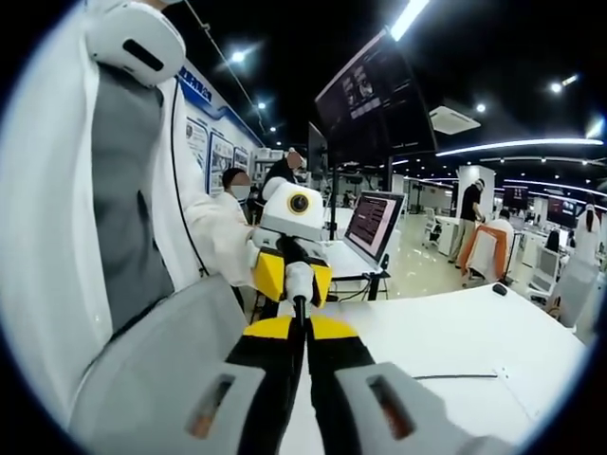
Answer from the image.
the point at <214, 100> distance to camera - 237.7 cm
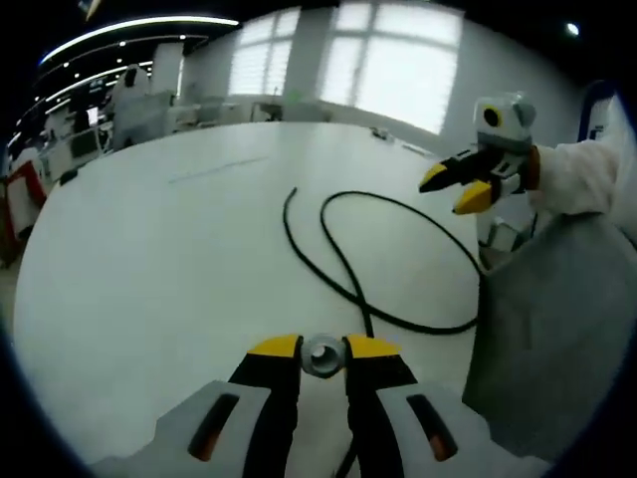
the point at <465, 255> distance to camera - 32.4 cm
